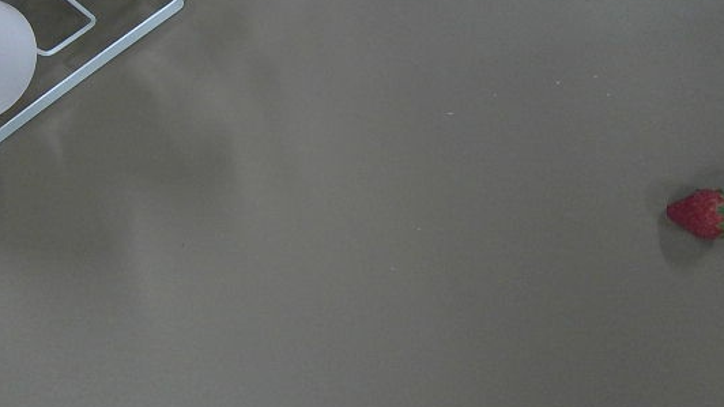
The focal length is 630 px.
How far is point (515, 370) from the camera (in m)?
0.391
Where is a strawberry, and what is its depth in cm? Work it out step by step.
Pixel: (706, 213)
Edge pixels: (700, 189), (700, 237)
Apparent size = 237 - 189 = 48 px
Real size ~ 2.9 cm
Distance = focal length * real size / apparent size = 630 * 2.9 / 48 = 38.1 cm
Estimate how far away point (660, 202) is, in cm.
40.5
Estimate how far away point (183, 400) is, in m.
0.401
